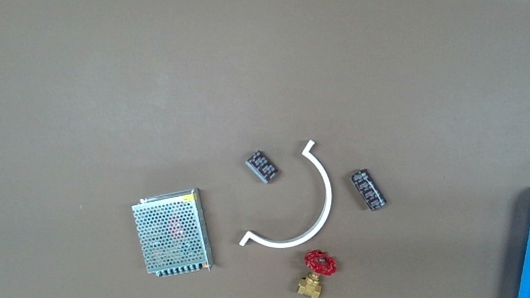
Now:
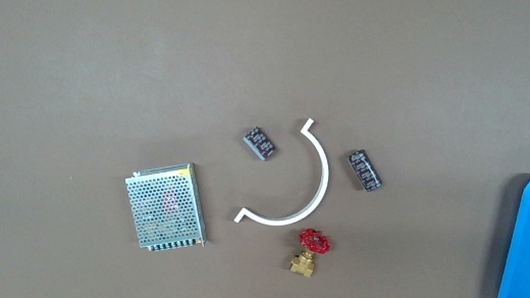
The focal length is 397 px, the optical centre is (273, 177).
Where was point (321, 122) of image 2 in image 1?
[322, 144]
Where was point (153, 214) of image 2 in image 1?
[159, 240]
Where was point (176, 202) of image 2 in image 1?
[182, 227]
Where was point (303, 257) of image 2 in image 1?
[309, 279]
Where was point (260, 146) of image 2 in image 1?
[262, 169]
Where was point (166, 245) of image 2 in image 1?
[173, 270]
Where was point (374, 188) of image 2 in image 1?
[378, 207]
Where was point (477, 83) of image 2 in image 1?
[479, 97]
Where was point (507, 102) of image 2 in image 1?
[511, 115]
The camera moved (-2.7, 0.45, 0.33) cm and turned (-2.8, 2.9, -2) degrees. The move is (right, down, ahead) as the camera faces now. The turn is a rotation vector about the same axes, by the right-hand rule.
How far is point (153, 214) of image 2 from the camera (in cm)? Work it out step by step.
Match in image 1: (159, 240)
Lens distortion: small
Corrected for the turn = (159, 240) rotated by (2.8, -2.9, 2) degrees = (136, 217)
Disparity in x = 136 - 153 = -17 px
Pixels from centre = 136 - 273 = -137 px
Depth = (focal length · move right - pixels from centre · move ahead) / disparity = (397 · (-2.7) - (-137) · 0.33) / (-17) = (-1071.9 - (-45.21)) / (-17) = -1026.69 / (-17) = 60.4 cm
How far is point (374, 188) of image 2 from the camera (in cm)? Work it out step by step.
Match in image 1: (378, 207)
Lens distortion: small
Corrected for the turn = (378, 207) rotated by (2.8, -2.9, 2) degrees = (356, 191)
Disparity in x = 356 - 374 = -18 px
Pixels from centre = 356 - 273 = 83 px
Depth = (focal length · move right - pixels from centre · move ahead) / disparity = (397 · (-2.7) - 83 · 0.33) / (-18) = (-1071.9 - 27.39) / (-18) = -1099.29 / (-18) = 61.1 cm
